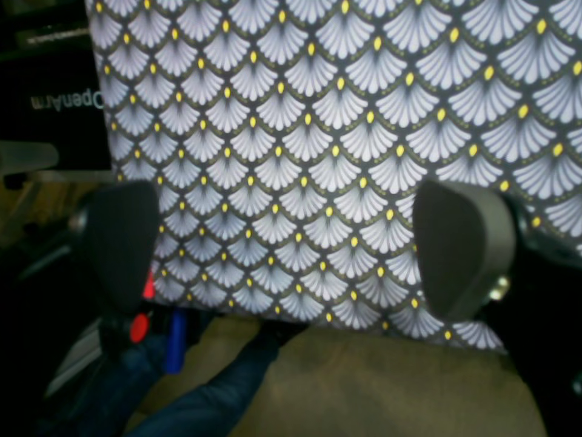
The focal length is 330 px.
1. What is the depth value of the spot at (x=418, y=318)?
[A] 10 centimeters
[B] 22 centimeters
[B]
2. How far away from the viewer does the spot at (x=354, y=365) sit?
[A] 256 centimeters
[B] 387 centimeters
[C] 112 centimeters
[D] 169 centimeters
[C]
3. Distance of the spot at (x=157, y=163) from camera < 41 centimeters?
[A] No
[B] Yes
[B]
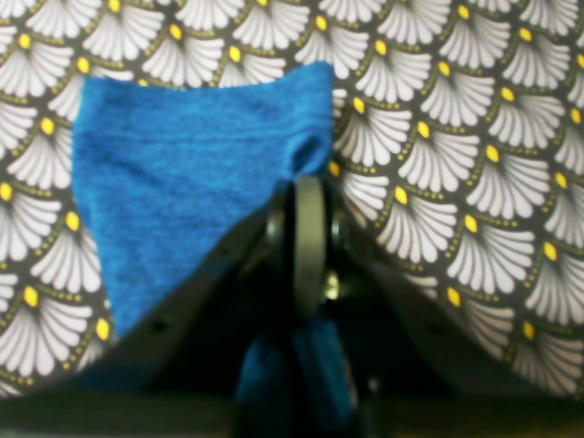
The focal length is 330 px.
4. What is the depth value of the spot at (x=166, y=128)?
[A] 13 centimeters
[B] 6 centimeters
[A]
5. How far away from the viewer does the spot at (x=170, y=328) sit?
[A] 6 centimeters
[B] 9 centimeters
[A]
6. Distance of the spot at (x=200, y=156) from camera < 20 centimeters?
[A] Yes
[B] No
[A]
